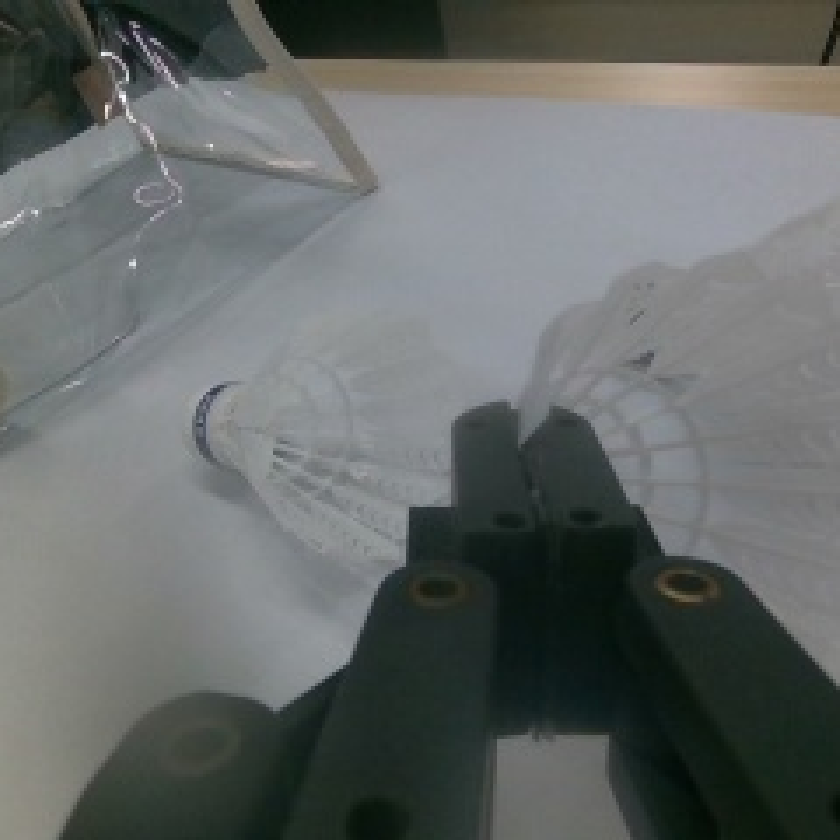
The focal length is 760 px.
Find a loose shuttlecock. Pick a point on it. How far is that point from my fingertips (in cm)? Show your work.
Where the fingertips would meet: at (507, 463), depth ≈ 11.2 cm
Loose shuttlecock: at (316, 435), depth ≈ 20.2 cm
Forward = object depth − fingertip depth = 20.2 − 11.2 = 9.0 cm
Right of the fingertips ≈ -4.3 cm
Down from the fingertips ≈ -0.2 cm
Straight-line distance = √(forward² + right² + down²) = √(9.0² + (-4.3)² + (-0.2)²) = 10.0 cm
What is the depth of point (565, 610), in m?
0.079
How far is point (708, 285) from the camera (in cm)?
14.8
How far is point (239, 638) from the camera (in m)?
0.184
